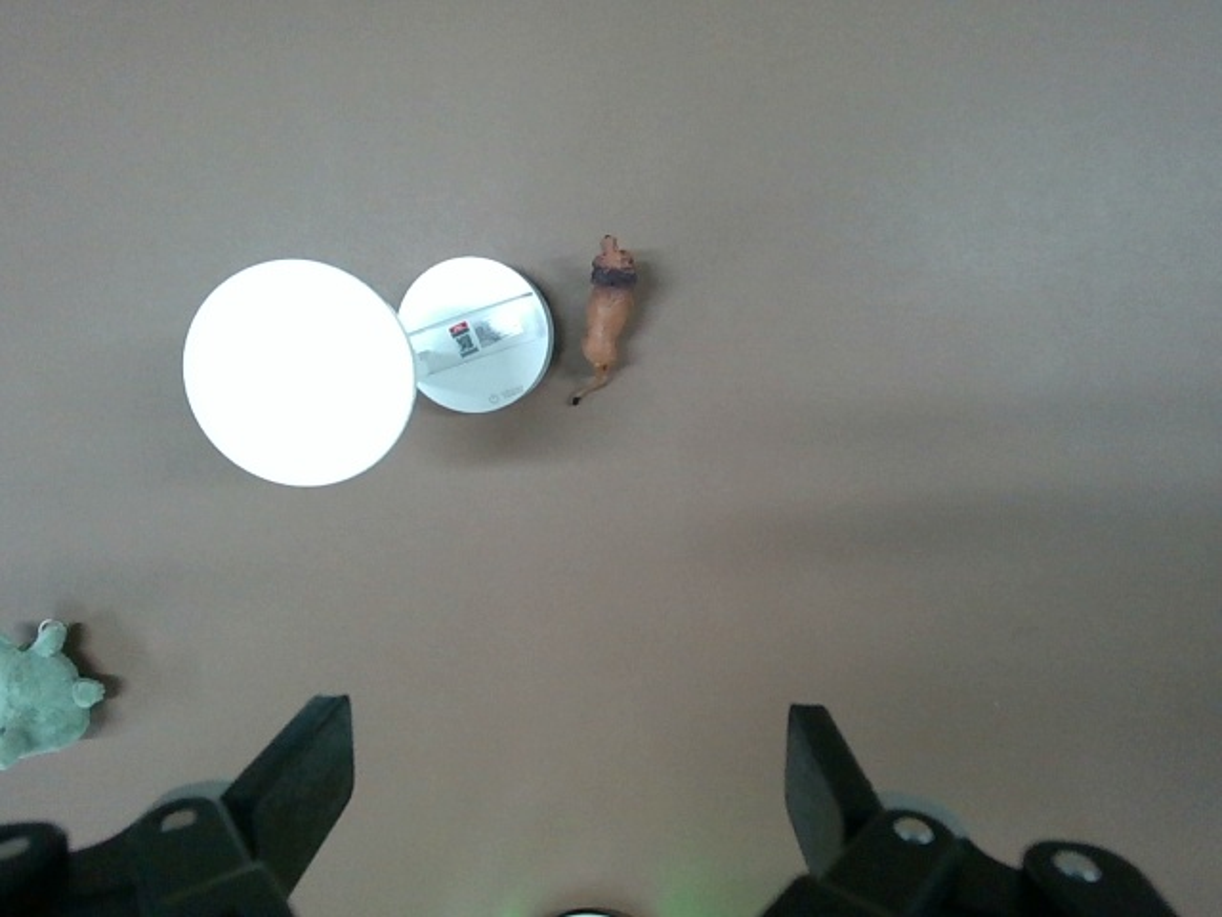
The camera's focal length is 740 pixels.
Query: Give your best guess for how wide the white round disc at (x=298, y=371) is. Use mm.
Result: around 117 millimeters
